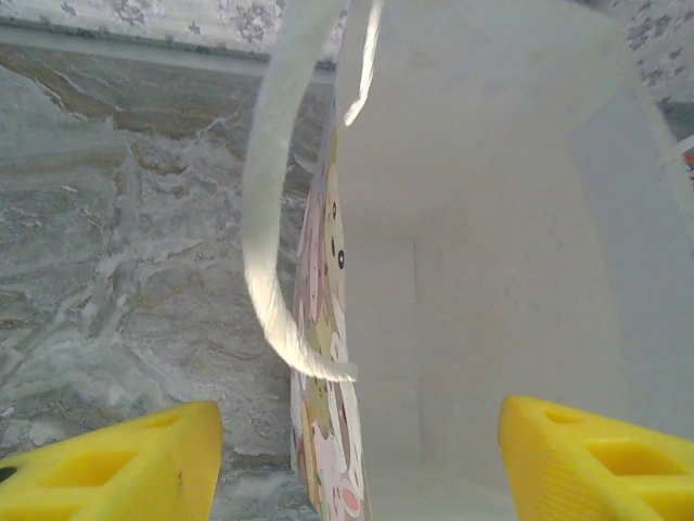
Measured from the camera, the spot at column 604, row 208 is 21.3 centimeters away.
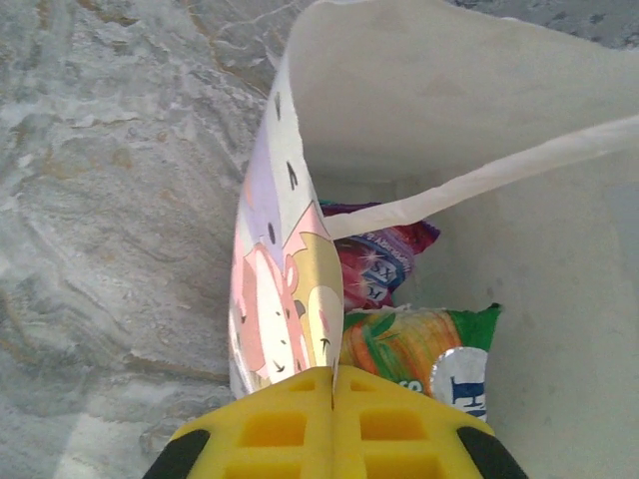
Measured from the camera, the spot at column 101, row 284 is 28.6 centimeters away.
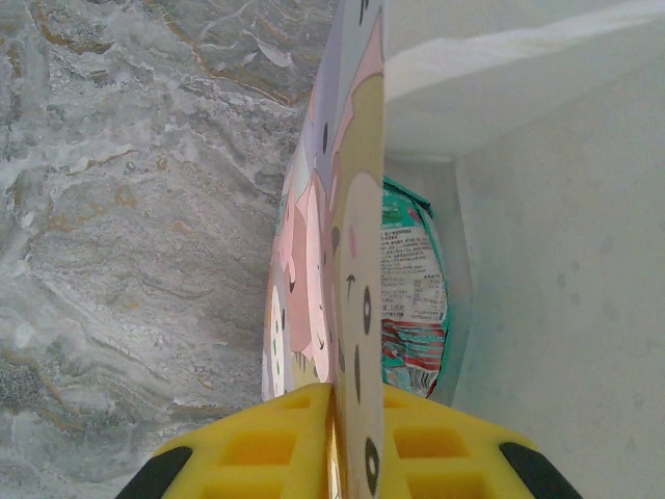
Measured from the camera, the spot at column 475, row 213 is 27.1 centimeters away.
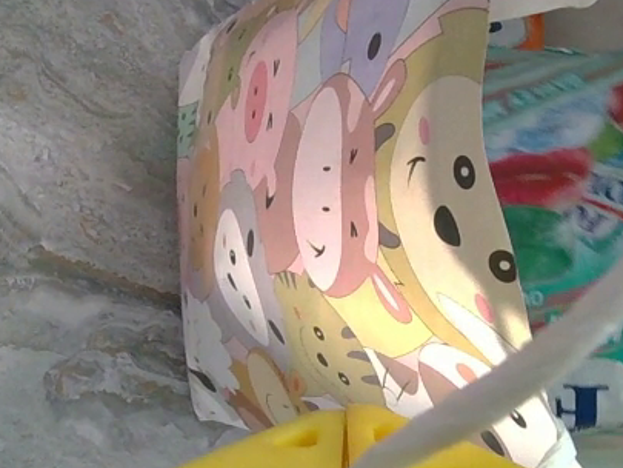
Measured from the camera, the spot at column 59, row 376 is 30.4 centimeters away.
